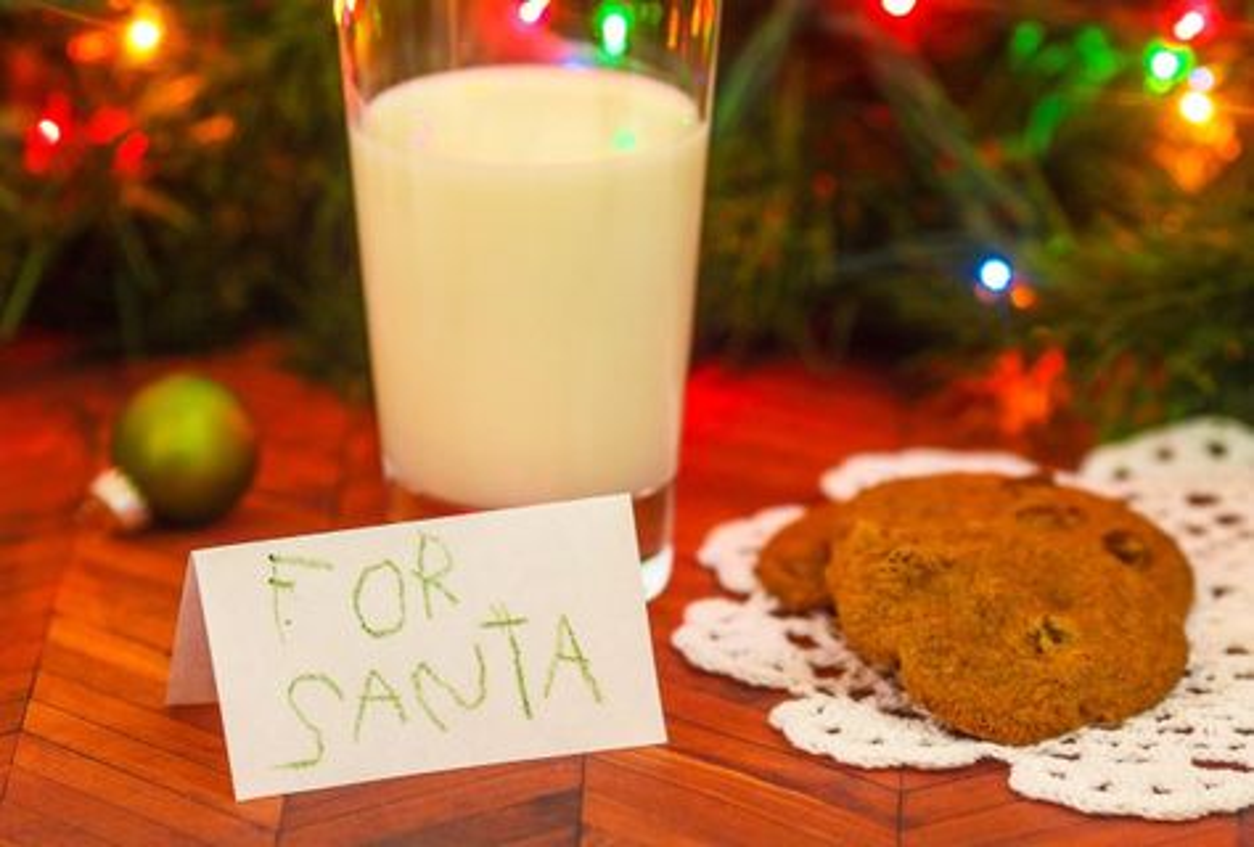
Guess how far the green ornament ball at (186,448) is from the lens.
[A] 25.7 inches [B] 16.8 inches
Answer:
[A]
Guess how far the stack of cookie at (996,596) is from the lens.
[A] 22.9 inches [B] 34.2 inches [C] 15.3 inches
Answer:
[A]
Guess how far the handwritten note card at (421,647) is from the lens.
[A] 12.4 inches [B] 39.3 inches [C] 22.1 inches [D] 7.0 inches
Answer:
[C]
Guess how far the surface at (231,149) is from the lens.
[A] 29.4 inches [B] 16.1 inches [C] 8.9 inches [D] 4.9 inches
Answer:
[A]
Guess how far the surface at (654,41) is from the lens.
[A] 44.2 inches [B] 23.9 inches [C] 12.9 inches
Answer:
[B]
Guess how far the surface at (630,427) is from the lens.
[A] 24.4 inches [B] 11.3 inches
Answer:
[A]
